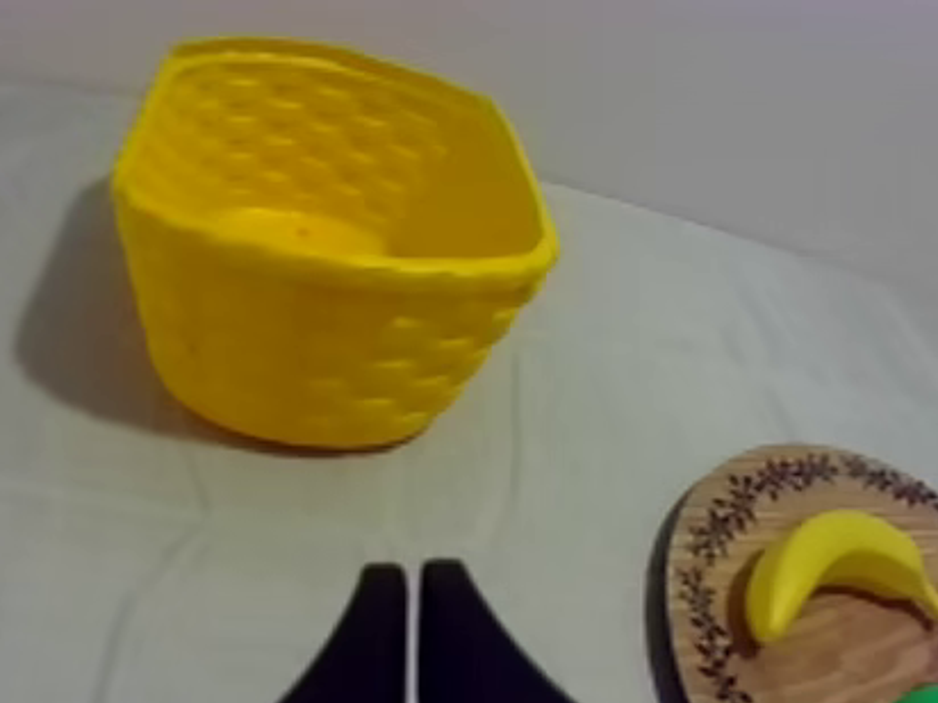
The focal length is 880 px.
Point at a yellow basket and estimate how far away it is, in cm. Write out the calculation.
Location: (313, 312)
Endpoints: (113, 184), (515, 311)
Size in pixels = sqrt((515 - 113)**2 + (311 - 184)**2) = 422 px
True size ~ 17.5 cm
Depth = focal length * true size / size in pixels = 880 * 17.5 / 422 = 36.5 cm
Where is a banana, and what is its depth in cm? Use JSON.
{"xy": [843, 551], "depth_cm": 40.1}
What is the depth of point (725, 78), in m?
0.66
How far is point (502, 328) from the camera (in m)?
0.38
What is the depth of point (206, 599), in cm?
33.5
